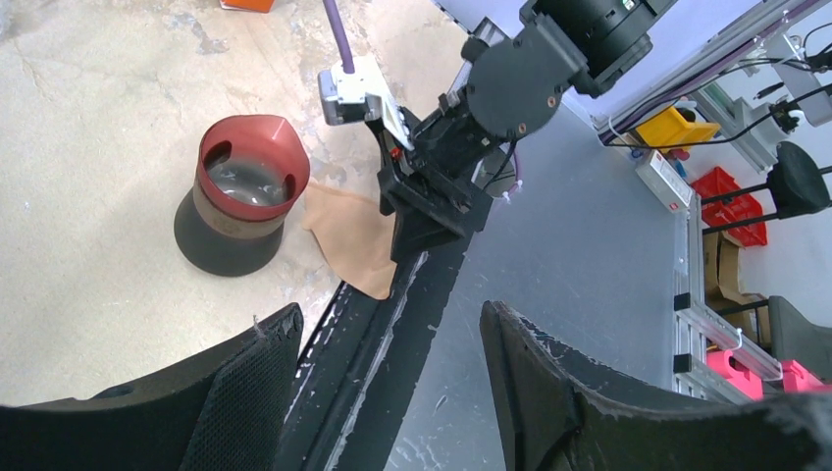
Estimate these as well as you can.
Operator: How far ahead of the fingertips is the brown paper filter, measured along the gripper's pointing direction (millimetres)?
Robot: 237mm
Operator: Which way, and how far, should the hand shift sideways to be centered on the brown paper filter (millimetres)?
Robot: 75mm to the left
